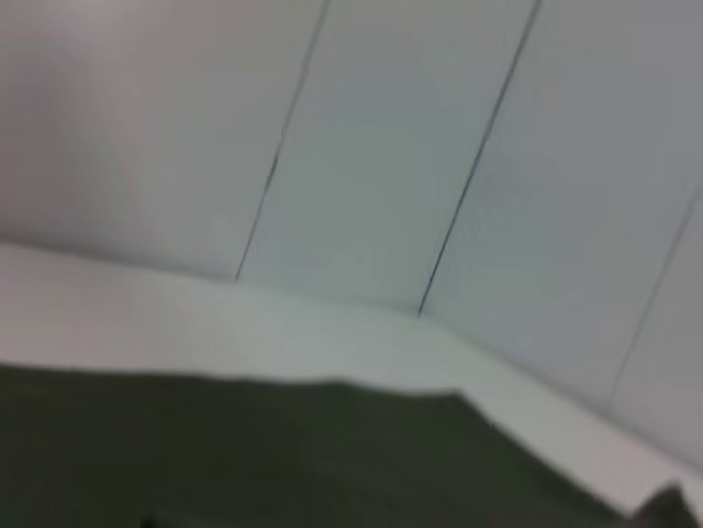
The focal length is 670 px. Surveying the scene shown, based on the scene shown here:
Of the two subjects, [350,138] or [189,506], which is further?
[350,138]

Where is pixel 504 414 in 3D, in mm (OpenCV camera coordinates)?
(190, 172, 795)

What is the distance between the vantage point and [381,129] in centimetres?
105.2

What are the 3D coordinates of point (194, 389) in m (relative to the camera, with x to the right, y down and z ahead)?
(-0.125, 0.102, 0.562)

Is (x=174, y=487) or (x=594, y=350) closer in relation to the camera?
(x=174, y=487)

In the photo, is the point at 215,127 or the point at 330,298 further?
the point at 330,298

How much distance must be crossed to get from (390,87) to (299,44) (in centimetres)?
17.1

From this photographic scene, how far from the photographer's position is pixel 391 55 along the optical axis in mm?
1024

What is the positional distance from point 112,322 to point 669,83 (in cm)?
79.9

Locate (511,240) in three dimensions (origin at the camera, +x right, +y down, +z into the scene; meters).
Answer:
(0.275, -0.047, 1.102)

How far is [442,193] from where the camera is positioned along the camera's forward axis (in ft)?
3.809

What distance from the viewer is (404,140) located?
1.082 meters

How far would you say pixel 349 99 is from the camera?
1.005 m

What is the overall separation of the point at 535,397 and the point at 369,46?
55.8 cm

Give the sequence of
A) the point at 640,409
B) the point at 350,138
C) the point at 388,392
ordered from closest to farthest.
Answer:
the point at 388,392 → the point at 640,409 → the point at 350,138

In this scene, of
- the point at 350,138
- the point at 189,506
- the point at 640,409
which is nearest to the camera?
the point at 189,506

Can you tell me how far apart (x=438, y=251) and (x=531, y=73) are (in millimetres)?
336

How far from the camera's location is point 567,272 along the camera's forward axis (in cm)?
101.5

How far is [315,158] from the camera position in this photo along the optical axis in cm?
100.3

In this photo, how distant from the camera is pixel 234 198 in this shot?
951 mm

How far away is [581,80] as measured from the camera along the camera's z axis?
104.9 cm

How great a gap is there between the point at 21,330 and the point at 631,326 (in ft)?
2.481

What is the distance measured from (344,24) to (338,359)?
492mm
